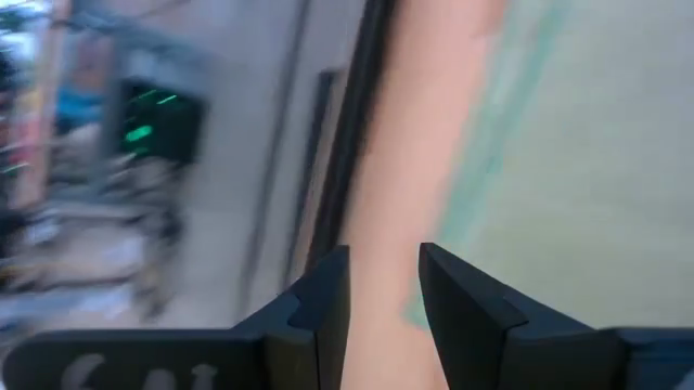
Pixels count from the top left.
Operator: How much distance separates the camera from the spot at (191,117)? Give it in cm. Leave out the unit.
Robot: 232.9
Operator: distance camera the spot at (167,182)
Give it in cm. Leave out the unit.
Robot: 261.7
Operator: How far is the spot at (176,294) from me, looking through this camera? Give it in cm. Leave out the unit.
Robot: 249.0
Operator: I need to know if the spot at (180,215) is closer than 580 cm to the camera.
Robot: Yes.
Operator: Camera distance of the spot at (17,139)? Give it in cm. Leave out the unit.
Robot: 202.1
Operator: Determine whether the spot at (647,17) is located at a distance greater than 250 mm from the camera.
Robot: No.
